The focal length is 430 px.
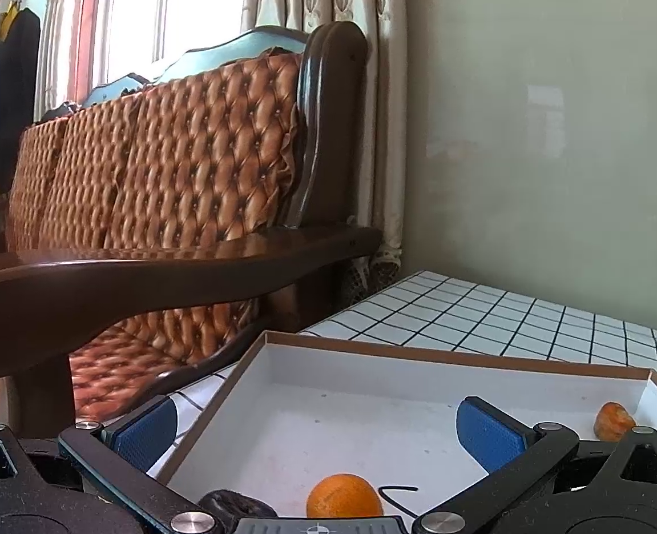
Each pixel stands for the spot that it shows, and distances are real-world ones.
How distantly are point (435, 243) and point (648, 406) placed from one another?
0.47 meters

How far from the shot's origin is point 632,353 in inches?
15.82

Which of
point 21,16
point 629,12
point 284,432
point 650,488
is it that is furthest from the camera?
point 21,16

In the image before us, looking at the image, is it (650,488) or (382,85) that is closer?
(650,488)

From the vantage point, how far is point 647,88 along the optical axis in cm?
44.7

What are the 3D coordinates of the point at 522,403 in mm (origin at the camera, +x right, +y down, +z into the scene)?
(152, 104, 295)

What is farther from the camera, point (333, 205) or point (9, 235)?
point (9, 235)

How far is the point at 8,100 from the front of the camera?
1436mm

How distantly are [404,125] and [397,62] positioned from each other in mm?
108

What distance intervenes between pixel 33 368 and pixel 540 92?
2.331ft

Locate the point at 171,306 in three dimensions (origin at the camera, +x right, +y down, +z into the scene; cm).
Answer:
(-14.1, 3.4, 36.5)

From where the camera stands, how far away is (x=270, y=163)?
60.4 centimetres

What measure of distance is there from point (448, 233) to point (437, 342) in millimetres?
303

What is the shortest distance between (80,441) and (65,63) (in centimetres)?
185.4

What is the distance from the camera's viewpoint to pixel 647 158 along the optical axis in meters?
0.47

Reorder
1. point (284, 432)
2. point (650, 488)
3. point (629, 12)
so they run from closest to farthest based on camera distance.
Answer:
point (650, 488), point (284, 432), point (629, 12)

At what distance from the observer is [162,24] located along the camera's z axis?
3.804 feet

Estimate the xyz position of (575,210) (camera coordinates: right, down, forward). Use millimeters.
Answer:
(367, -89, 554)

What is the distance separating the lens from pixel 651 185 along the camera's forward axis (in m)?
0.47

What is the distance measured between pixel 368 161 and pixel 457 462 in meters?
0.53

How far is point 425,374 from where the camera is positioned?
1.010 ft

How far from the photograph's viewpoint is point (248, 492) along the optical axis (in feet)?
0.71
